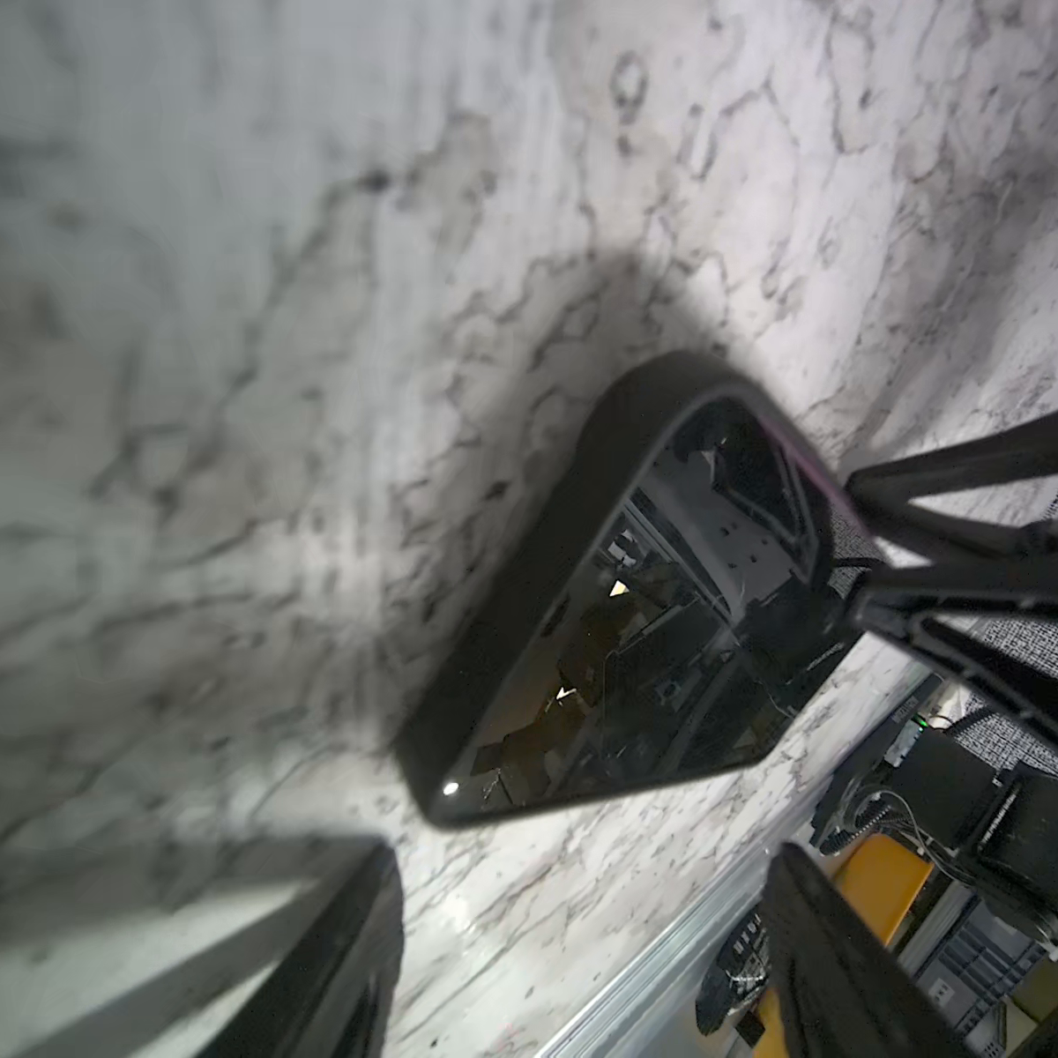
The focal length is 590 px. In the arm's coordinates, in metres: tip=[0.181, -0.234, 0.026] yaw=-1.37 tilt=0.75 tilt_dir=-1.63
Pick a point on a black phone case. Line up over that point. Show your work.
Black phone case: at (534, 557)
Spot straight below the gripper: (528, 831)
Error right in the image ≈ 0.010 m
Error up in the image ≈ 0.046 m
Image right, in the arm's axes = (cos(yaw), sin(yaw)) = (cos(-1.37), sin(-1.37)) = (0.199, -0.980)
Image up, in the arm's axes = (-sin(yaw), cos(yaw)) = (0.980, 0.199)
Move = error right × image right + error up × image up = 0.010 × (0.199, -0.980) + 0.046 × (0.980, 0.199) = (0.047, -0.001) m
Goal = tip + move = (0.181, -0.234) + (0.047, -0.001) = (0.228, -0.235) m
Length of the move = √(0.047² + (-0.001)²) = 0.047 m
Lined up before moving (within 0.02 m)? 0.047 ≥ 0.02, so no
